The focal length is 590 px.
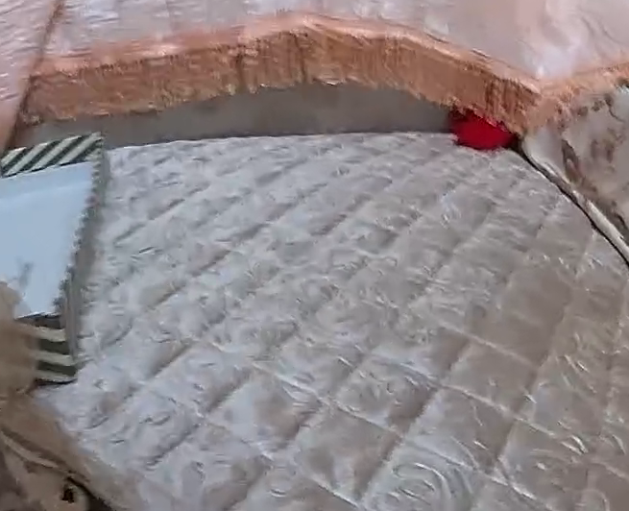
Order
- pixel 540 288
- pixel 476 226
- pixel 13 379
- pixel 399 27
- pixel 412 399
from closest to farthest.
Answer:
pixel 13 379 < pixel 412 399 < pixel 540 288 < pixel 476 226 < pixel 399 27

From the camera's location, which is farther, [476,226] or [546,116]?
[546,116]

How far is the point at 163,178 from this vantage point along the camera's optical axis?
1.365 feet

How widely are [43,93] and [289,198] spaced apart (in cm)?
23.5

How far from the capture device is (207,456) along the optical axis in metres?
0.20

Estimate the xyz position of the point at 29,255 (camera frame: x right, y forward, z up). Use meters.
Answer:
(-0.168, 0.327, 0.007)

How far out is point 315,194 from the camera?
0.38 meters

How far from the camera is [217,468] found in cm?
19.3

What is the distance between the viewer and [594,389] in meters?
0.23

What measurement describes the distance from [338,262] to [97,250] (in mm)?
138

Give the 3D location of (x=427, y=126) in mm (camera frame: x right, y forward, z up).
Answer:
(109, 559, 128)

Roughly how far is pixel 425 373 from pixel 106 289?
0.548ft

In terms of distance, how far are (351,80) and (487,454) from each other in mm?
358

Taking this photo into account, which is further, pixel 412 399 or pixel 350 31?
pixel 350 31

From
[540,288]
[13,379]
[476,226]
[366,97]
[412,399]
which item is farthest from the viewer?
[366,97]

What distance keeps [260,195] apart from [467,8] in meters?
0.27

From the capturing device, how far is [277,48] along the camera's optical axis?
1.486 feet

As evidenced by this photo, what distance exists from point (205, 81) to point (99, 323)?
0.855 ft

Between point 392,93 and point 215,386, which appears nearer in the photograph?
point 215,386

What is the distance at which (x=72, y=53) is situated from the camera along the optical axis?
1.423ft

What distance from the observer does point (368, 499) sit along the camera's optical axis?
0.18 m

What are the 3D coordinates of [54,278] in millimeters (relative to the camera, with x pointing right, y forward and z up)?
(-141, 304, -7)

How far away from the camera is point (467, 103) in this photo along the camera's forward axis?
0.53 metres
